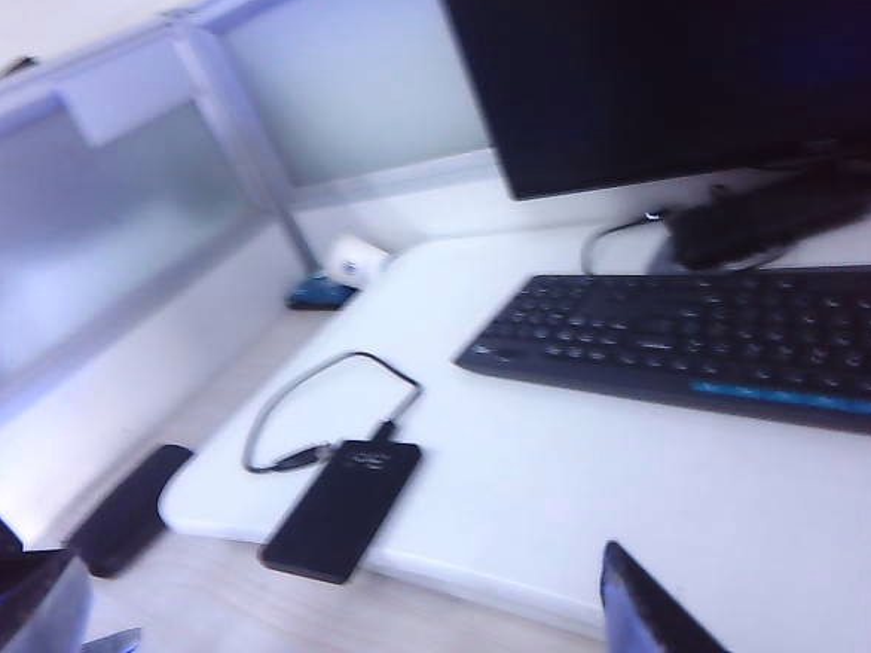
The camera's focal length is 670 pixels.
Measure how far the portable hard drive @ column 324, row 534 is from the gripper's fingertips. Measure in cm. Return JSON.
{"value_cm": 40.3}

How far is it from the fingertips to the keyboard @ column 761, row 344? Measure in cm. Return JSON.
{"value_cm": 42.2}

